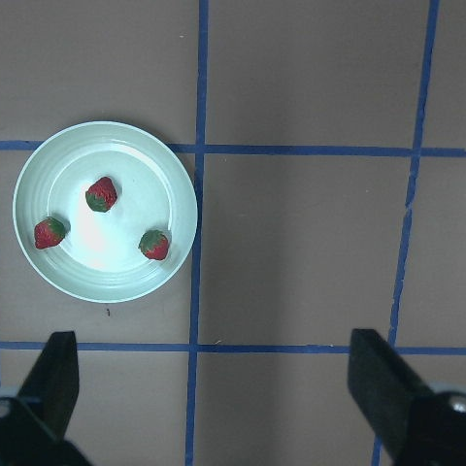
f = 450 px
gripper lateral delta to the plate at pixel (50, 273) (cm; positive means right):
-16.0
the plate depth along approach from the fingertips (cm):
32.8
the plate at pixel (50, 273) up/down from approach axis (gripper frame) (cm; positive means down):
7.7
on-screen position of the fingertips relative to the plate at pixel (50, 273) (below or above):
below
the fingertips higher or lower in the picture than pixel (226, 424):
higher
